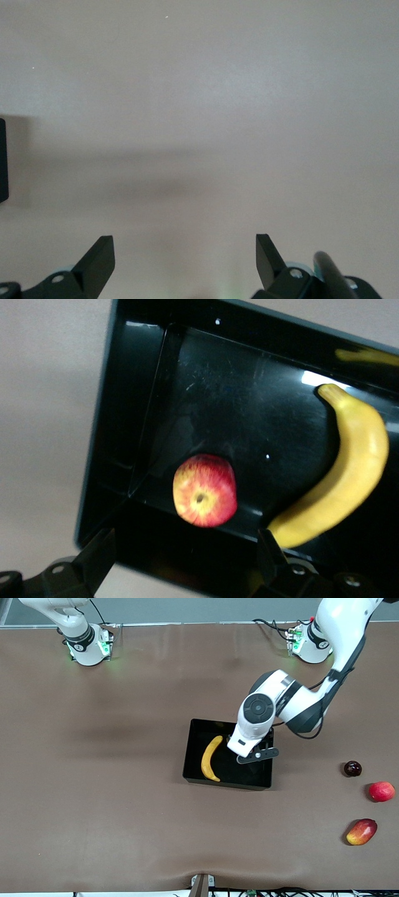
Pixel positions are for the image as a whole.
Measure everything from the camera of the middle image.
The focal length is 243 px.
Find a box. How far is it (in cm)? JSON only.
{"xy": [249, 405], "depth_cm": 26.4}
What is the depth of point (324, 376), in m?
0.247
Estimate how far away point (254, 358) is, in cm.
25.0
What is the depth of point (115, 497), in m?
0.278
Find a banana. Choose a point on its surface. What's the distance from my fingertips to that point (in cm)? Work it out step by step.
Where the fingertips would meet: at (186, 542), depth ≈ 16.4 cm
Banana: at (349, 479), depth ≈ 23.7 cm
Ahead = object depth − fingertip depth = 23.7 − 16.4 = 7.3 cm
Right of the fingertips ≈ 15.7 cm
Down from the fingertips ≈ -3.4 cm
Straight-line distance = √(ahead² + right² + down²) = √(7.3² + 15.7² + (-3.4)²) = 17.6 cm
